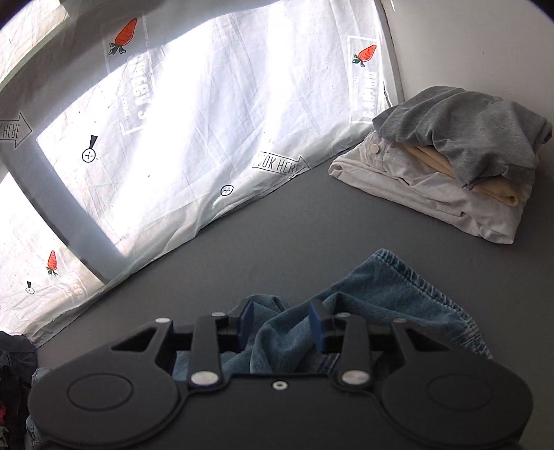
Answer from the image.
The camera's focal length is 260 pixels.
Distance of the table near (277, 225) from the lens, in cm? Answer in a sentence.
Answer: Relative to the camera, the table near (277, 225) sits at a depth of 43.6 cm.
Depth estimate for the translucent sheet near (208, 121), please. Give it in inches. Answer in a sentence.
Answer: The translucent sheet near (208, 121) sits 16.5 in from the camera.
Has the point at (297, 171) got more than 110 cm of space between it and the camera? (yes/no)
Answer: no
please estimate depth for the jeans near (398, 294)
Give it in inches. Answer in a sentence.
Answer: In this image, the depth of the jeans near (398, 294) is roughly 9.3 in.
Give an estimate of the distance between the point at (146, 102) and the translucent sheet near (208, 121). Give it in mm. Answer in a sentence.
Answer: The 3D distance between the point at (146, 102) and the translucent sheet near (208, 121) comes to 121 mm.
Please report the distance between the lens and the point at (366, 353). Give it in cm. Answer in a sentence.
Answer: The distance from the camera to the point at (366, 353) is 6.6 cm.
